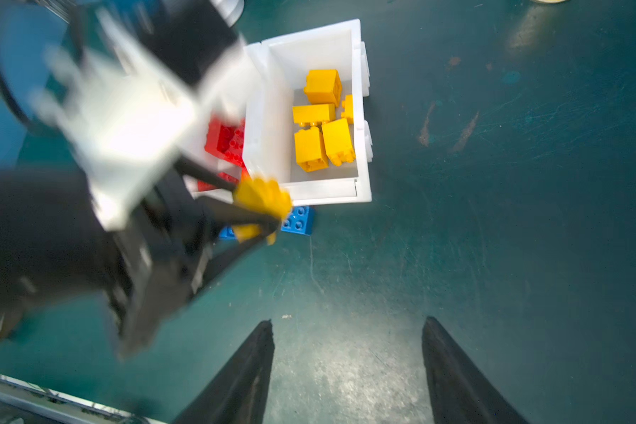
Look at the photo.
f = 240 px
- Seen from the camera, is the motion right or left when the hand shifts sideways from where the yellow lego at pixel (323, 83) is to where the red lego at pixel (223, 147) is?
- Left
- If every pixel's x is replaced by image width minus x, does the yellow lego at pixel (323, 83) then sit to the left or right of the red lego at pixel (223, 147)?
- Left
